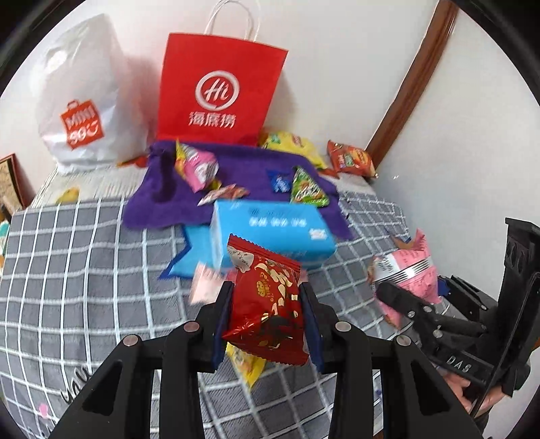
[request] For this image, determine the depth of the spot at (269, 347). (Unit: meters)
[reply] about 0.091 m
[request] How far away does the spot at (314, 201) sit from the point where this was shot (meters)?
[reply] about 0.375 m
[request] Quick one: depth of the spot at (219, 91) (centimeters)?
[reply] about 32.6 cm
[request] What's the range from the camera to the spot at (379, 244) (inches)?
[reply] about 15.6 in
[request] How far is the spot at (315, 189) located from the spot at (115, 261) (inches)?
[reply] about 13.7 in
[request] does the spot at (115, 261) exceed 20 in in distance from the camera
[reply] no
